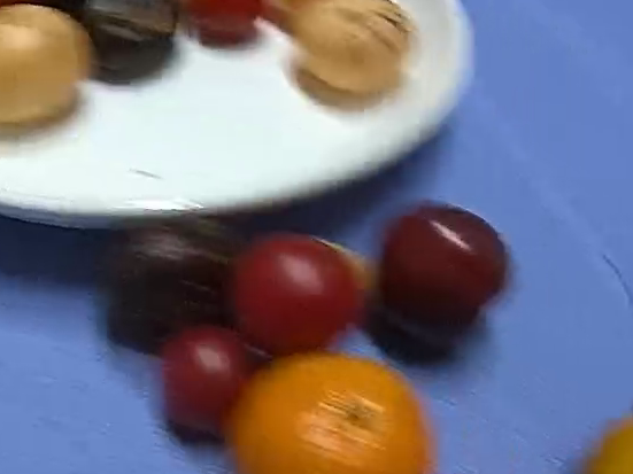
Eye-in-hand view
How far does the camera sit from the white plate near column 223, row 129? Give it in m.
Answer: 0.245
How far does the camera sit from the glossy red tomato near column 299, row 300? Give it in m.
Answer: 0.165
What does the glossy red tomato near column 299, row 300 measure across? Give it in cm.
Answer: 3.1
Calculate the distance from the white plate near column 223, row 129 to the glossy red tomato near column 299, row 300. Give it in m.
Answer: 0.106
